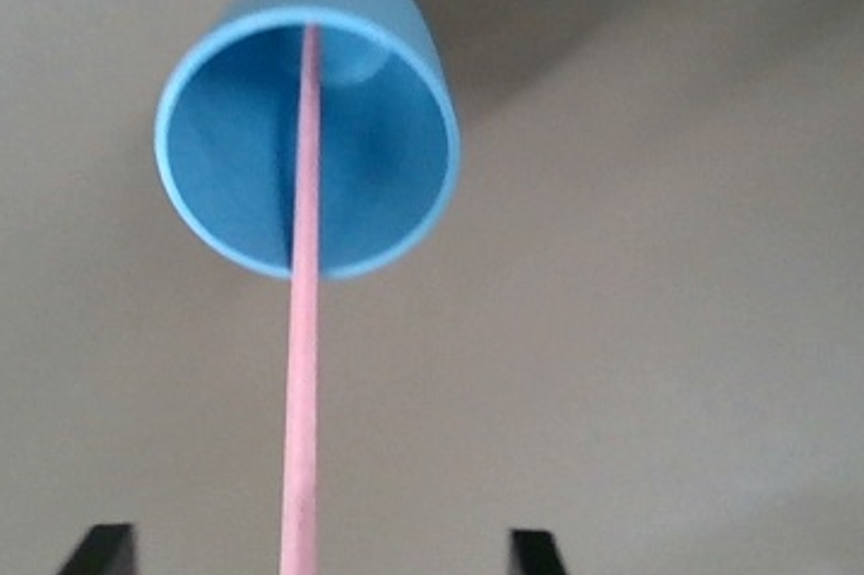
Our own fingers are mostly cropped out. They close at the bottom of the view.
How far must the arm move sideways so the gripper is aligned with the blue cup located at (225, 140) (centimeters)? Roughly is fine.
4 cm to the left
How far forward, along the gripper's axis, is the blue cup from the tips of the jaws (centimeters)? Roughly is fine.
13 cm
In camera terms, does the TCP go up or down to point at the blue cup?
Up
